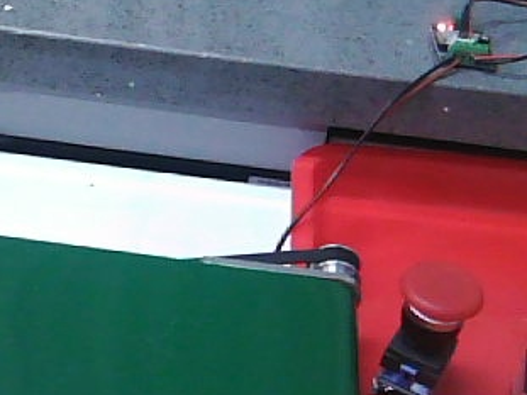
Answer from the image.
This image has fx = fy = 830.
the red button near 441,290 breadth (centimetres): 3.7
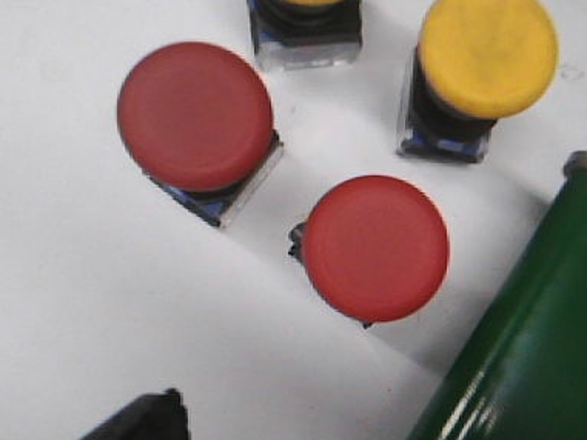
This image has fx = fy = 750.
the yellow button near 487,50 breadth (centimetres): 3.7
